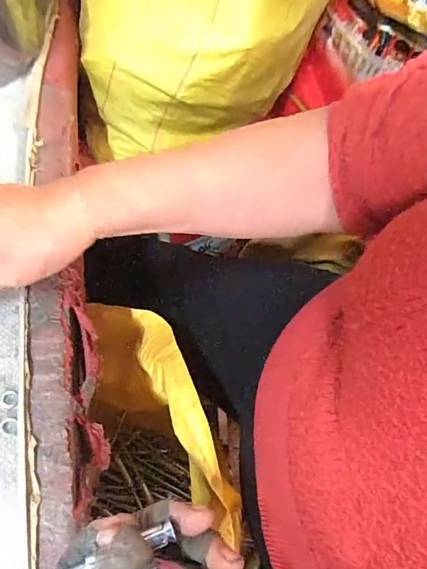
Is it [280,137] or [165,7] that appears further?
[165,7]

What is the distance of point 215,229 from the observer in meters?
0.346

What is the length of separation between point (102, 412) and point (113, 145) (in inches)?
14.77

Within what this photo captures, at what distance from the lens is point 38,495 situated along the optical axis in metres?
0.266

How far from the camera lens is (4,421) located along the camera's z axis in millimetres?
283

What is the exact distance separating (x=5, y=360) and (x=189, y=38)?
338mm

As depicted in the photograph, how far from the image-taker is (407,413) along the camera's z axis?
197 mm

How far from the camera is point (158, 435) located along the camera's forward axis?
633mm

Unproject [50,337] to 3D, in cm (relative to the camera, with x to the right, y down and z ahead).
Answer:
(-12.9, 4.5, 32.2)

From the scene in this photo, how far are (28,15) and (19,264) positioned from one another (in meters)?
0.252

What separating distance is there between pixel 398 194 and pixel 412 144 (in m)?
0.027

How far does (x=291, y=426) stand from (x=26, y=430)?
0.618 feet

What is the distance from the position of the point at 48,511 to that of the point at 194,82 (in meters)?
0.415

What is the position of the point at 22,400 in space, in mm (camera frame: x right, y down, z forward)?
(-142, 88, 293)

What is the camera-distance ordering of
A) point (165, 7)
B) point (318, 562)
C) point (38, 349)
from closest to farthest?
point (318, 562)
point (38, 349)
point (165, 7)

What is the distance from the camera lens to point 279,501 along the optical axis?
266 millimetres

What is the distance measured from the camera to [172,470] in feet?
1.962

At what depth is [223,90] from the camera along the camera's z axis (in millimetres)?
479

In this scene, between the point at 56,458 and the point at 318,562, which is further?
the point at 56,458

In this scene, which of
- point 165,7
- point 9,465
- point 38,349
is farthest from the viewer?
point 165,7

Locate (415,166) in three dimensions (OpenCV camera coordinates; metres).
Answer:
(0.113, -0.062, 0.270)

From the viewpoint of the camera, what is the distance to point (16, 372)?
0.995ft

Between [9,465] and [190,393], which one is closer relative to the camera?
[9,465]
